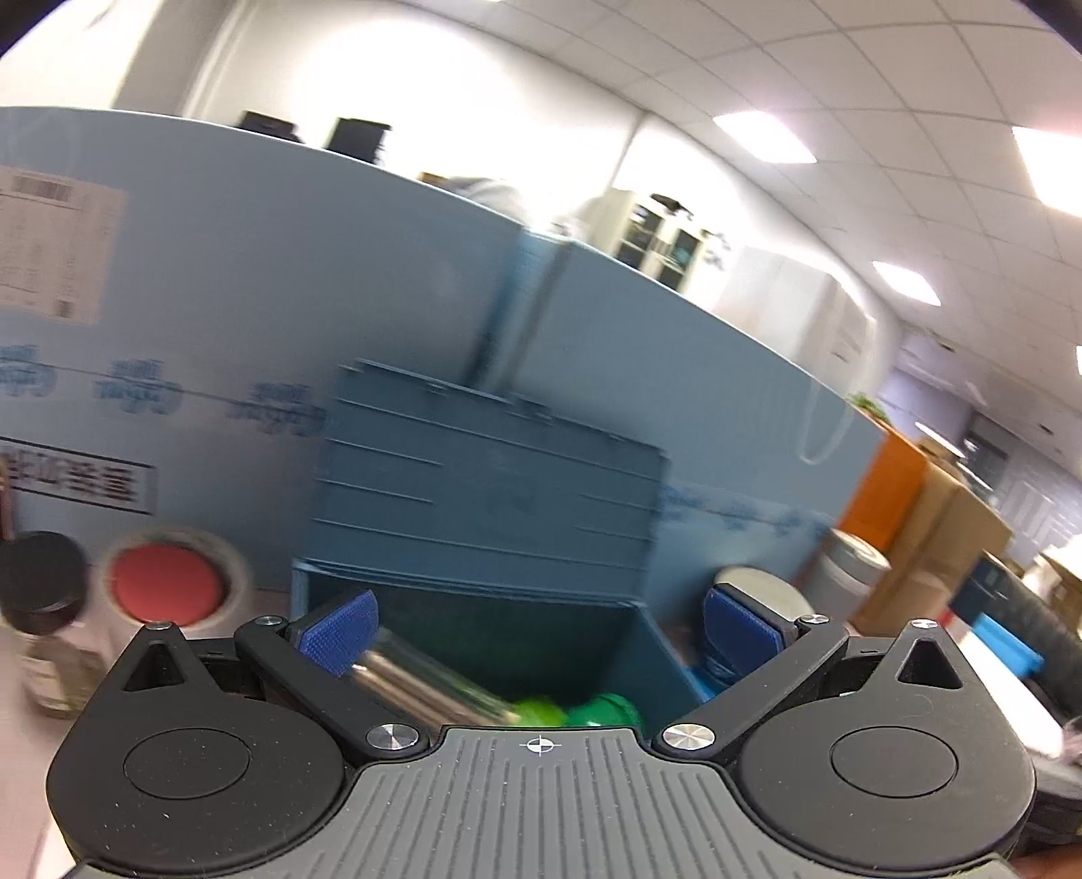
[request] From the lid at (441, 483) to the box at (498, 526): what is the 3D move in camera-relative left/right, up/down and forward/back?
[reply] 2.7 cm right, then 2.3 cm down, then 1.7 cm forward
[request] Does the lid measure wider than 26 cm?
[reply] nope
